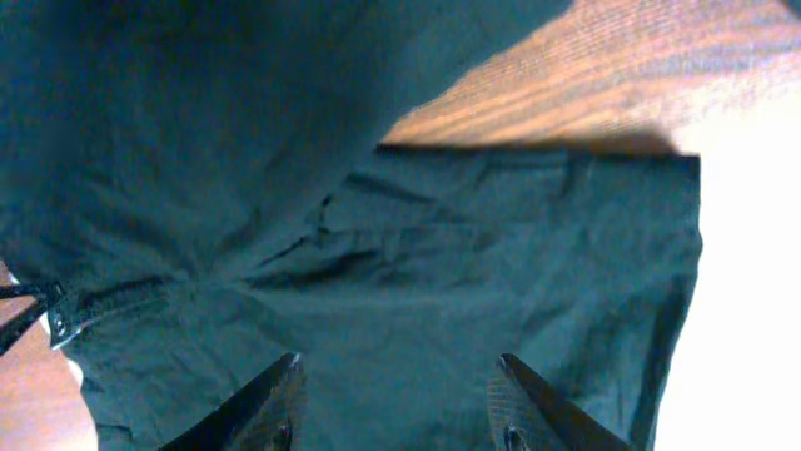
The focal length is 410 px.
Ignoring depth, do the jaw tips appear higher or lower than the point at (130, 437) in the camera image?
In the camera image, the jaw tips appear higher than the point at (130, 437).
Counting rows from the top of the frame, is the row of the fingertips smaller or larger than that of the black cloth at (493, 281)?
The row number is larger for the fingertips.
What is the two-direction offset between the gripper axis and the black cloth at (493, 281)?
In the tool frame, pointing the fingers straight at the black cloth at (493, 281) calls for a shift of 5.4 cm to the right and 5.2 cm down.
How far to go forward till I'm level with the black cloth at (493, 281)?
About 12.2 cm along the axis.
